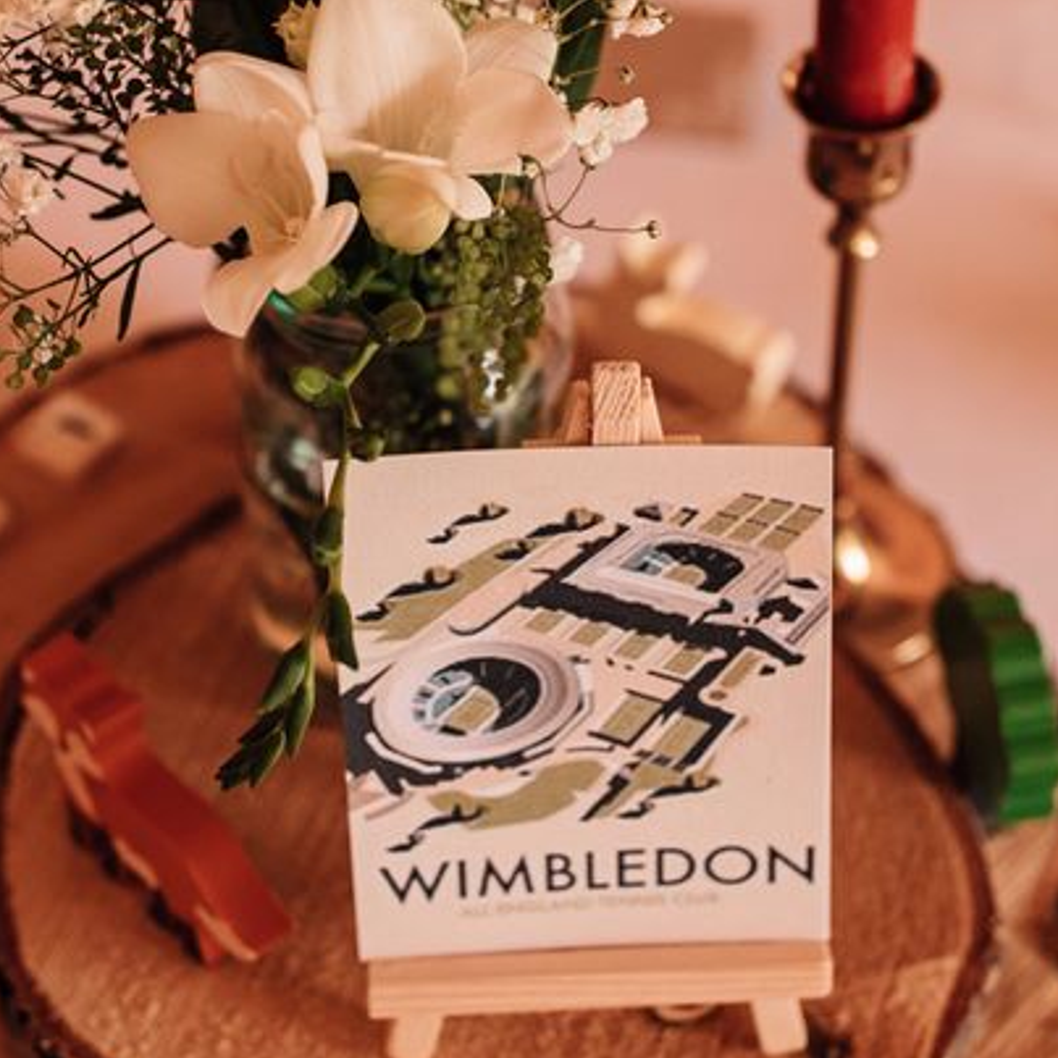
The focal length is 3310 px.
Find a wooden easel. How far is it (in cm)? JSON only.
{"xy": [599, 970], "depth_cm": 64.8}
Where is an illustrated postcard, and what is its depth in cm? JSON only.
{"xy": [589, 699], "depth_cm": 62.6}
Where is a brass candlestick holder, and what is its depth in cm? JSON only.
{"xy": [857, 242], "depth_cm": 70.3}
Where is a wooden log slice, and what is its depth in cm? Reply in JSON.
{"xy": [295, 1017], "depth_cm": 67.9}
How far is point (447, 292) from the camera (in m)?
0.633
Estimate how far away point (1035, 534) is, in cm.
83.9
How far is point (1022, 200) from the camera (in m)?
0.930
